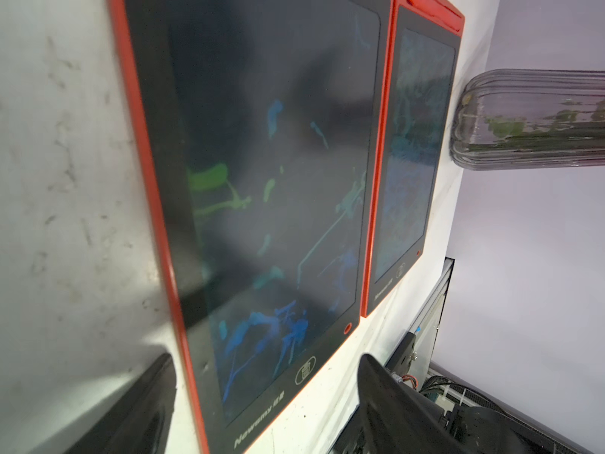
hmm, the red-framed tablet at pixel (427, 21)... left of my hand or right? Reply in plain English.
Hmm, right.

How much more forward travel do the fingers need to be level with the red-framed tablet at pixel (427, 21)? Reply in plain English.
Around 6.1 inches forward.

